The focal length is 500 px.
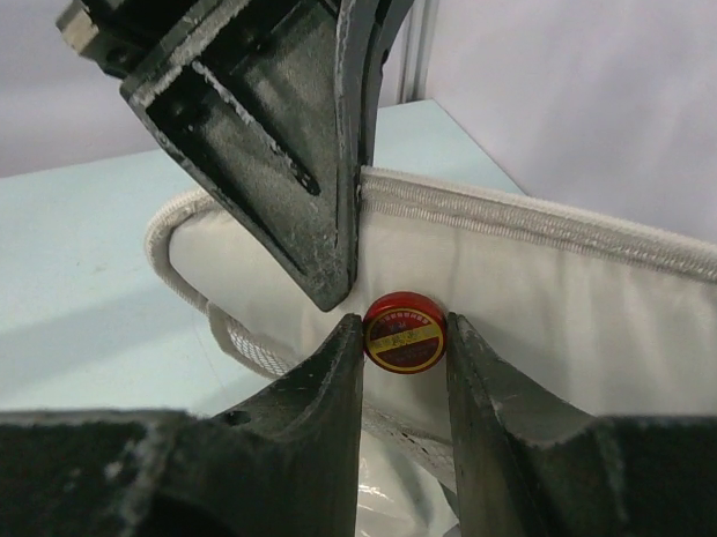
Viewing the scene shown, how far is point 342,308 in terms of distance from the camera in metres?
0.164

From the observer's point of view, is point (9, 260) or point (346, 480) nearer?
point (346, 480)

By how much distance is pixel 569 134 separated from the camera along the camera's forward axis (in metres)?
0.499

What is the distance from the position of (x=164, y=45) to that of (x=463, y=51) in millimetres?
557

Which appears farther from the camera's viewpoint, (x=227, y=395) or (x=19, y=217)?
(x=19, y=217)

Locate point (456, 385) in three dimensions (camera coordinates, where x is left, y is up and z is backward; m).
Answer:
(-0.022, -0.026, -0.109)

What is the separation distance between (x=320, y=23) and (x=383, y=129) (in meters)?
0.544

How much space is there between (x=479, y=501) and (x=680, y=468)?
0.052m

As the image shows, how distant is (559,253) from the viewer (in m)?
0.129

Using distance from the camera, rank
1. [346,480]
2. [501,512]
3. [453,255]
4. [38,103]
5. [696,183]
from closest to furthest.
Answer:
1. [501,512]
2. [346,480]
3. [453,255]
4. [696,183]
5. [38,103]

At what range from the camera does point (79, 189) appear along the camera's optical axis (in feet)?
1.840

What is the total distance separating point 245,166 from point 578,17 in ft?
1.416

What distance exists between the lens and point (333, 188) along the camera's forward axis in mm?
149

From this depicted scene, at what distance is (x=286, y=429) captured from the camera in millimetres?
70

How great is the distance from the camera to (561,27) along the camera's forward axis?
0.468m

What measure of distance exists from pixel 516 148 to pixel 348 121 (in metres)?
0.489

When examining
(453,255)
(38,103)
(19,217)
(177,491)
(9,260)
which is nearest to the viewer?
(177,491)

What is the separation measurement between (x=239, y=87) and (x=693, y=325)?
0.140 m

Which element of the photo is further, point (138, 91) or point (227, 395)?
point (227, 395)

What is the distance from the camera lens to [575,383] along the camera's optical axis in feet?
0.445

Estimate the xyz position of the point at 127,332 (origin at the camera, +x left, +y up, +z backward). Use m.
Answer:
(0.195, -0.054, -0.442)

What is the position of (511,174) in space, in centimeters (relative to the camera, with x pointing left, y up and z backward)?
(-19.2, 11.7, -60.5)

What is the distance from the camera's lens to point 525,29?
512 millimetres
